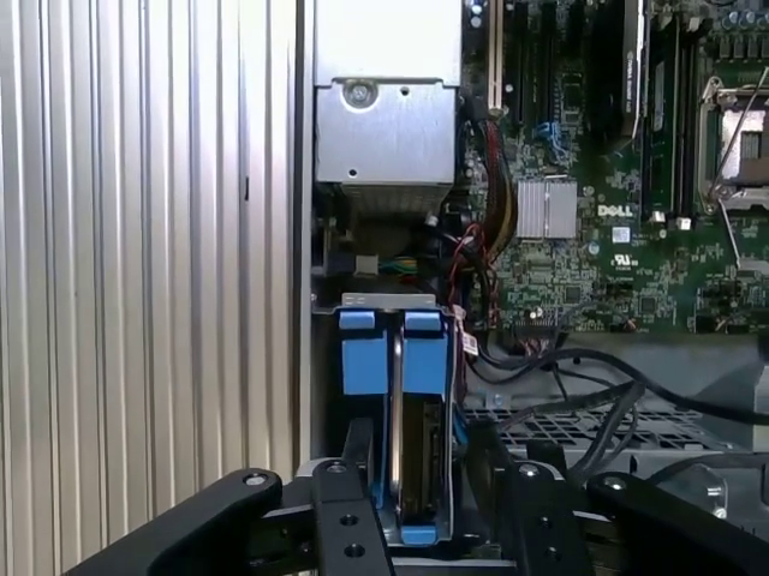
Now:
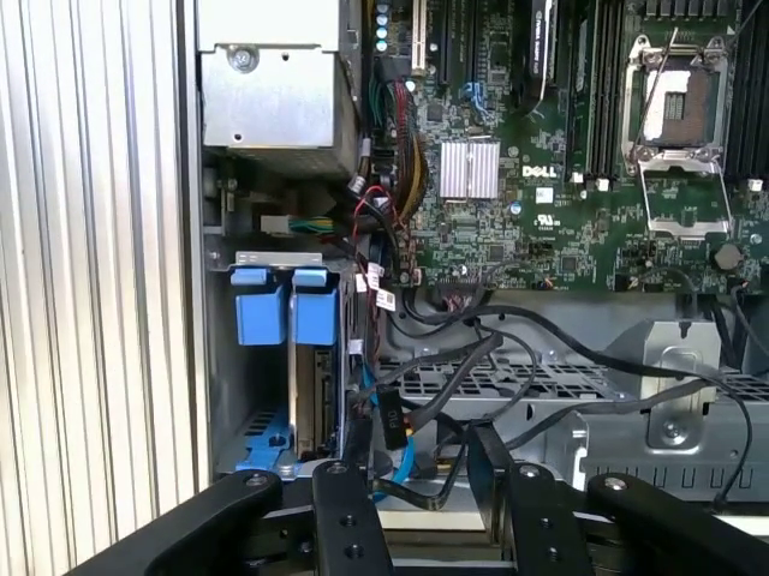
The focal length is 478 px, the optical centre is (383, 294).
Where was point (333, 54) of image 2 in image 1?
[454, 89]
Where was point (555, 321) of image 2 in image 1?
[635, 364]
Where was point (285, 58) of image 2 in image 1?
[404, 93]
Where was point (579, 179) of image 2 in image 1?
[661, 218]
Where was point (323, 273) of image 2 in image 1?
[437, 315]
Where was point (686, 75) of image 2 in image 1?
[761, 114]
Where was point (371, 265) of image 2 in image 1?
[456, 308]
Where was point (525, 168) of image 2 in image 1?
[601, 207]
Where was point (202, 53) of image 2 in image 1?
[318, 88]
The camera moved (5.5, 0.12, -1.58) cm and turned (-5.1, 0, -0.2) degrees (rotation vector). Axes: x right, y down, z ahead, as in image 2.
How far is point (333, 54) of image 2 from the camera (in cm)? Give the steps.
Match in image 1: (454, 89)
Lens distortion: small
Corrected for the turn = (454, 89) rotated by (5.1, 0, 0.2) degrees = (458, 37)
Disparity in x = 458 - 333 = 125 px
Pixels from centre = 458 - 383 = 75 px
Depth = (focal length * move right - pixels from centre * move ahead) / disparity = (478 * 5.5 - 75 * (-1.58)) / 125 = (2629 - (-118.5)) / 125 = 2747.5 / 125 = 22.0 cm
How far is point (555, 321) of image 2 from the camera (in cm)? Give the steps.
Match in image 1: (635, 364)
Lens distortion: small
Corrected for the turn = (635, 364) rotated by (5.1, 0, 0.2) degrees = (633, 322)
Disparity in x = 633 - 555 = 78 px
Pixels from centre = 633 - 383 = 250 px
Depth = (focal length * move right - pixels from centre * move ahead) / disparity = (478 * 5.5 - 250 * (-1.58)) / 78 = (2629 - (-395)) / 78 = 3024 / 78 = 38.8 cm
